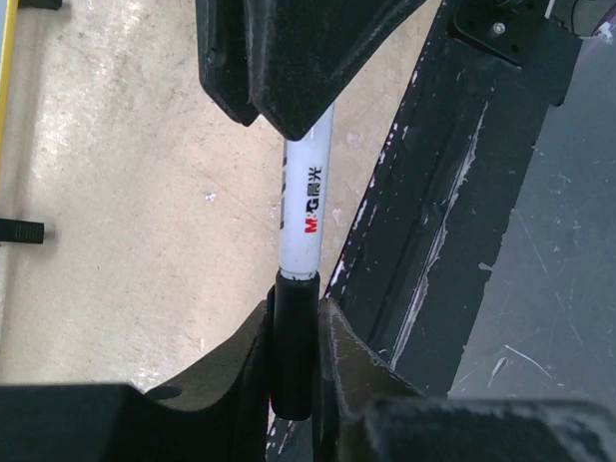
- nearest to cam (the point at (32,141)|the point at (604,202)): point at (32,141)
- nearest to cam (the point at (52,274)|the point at (215,68)): point at (215,68)
- nearest to cam (the point at (59,265)|the point at (247,100)): point at (247,100)
- measured depth of the point at (186,29) (inches): 12
- direct distance the point at (215,68)–the point at (59,265) (inches): 9
